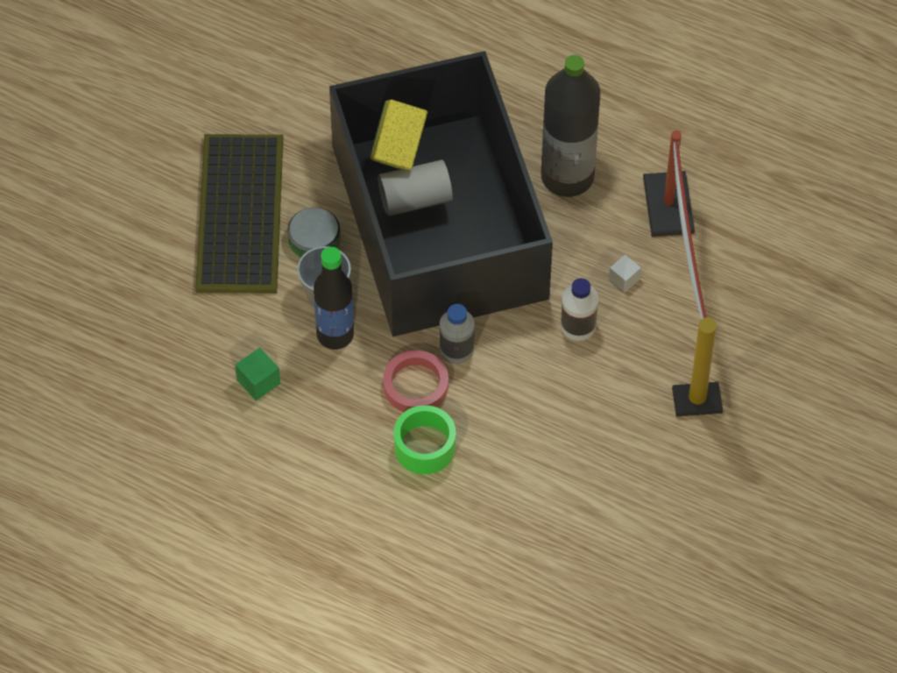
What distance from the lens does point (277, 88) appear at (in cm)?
526.8

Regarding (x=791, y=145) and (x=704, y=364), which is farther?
(x=791, y=145)

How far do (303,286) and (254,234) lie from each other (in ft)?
0.520

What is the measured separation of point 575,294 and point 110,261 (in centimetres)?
76.1

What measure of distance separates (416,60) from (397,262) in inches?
15.90

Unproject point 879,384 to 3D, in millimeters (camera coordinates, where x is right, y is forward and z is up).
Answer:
(677, 4978, -75)

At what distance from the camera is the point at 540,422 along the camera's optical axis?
4.940 m

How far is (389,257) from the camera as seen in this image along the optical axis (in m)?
5.094

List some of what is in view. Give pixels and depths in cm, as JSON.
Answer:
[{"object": "bottle", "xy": [333, 302], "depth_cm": 488.8}, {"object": "sponge", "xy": [398, 135], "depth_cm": 502.9}]

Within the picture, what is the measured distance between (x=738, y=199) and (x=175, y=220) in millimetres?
915

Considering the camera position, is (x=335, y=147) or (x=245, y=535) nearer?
(x=245, y=535)

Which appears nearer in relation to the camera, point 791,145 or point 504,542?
point 504,542

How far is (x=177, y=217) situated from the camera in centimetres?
513.6

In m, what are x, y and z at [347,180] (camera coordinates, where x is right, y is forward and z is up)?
(-0.164, 5.117, 0.253)

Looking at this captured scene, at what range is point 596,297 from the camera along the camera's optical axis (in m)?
4.958

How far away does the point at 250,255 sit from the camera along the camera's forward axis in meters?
5.078

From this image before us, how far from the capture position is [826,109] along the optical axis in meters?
5.249

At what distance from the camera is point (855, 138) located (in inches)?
205.46
